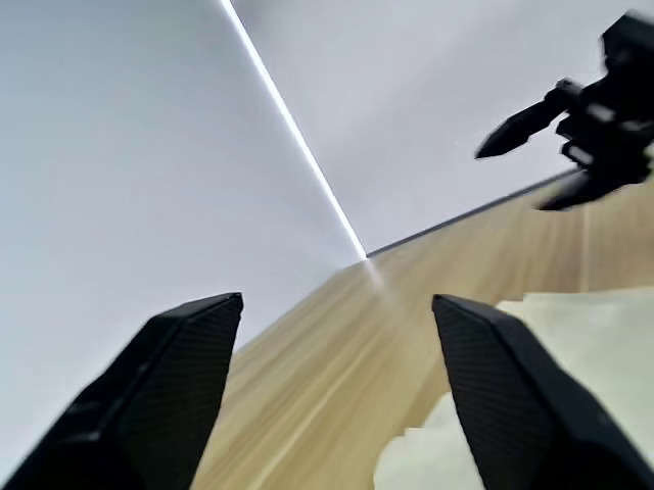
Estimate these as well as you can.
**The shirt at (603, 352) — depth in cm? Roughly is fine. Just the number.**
25

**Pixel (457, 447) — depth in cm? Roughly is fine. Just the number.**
24

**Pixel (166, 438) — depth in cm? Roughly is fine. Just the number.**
6

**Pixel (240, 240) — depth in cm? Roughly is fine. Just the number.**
76

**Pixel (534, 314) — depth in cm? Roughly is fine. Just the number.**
33

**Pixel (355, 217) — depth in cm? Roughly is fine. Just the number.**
99

